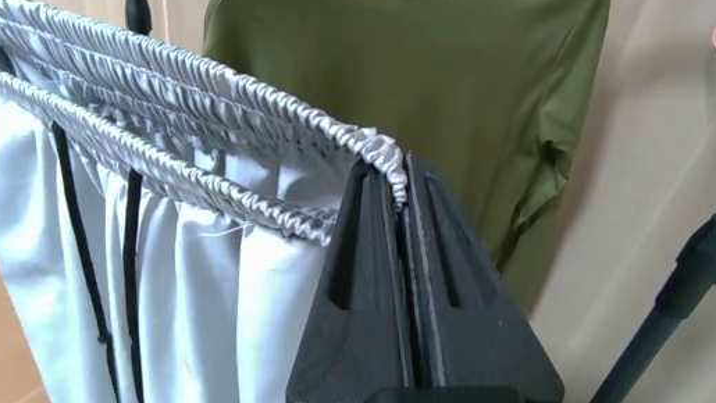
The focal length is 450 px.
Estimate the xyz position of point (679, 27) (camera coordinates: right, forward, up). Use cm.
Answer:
(32.6, 45.1, 17.7)

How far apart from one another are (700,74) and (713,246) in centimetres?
23.2

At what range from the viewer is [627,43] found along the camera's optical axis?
48.0 centimetres

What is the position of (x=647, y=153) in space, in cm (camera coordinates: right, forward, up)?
(33.7, 52.3, 5.6)

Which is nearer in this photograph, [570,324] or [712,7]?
[712,7]

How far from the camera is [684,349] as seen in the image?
624 mm

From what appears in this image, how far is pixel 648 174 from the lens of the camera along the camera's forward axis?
534 millimetres

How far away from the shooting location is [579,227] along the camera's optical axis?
61.0 cm

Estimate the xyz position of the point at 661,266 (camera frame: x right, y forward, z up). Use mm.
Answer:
(388, 578, -83)

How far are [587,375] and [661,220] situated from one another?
30.8 centimetres

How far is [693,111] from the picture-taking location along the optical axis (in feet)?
1.577

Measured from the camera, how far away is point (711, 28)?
1.441 ft

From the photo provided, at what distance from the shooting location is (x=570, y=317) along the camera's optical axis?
68.5 cm

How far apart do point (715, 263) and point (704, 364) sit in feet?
1.317

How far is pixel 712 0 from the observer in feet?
1.408

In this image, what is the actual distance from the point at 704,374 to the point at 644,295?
147 millimetres

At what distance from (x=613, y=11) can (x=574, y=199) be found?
0.768 feet

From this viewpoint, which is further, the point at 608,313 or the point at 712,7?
the point at 608,313

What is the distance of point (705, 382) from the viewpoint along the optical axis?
633 millimetres
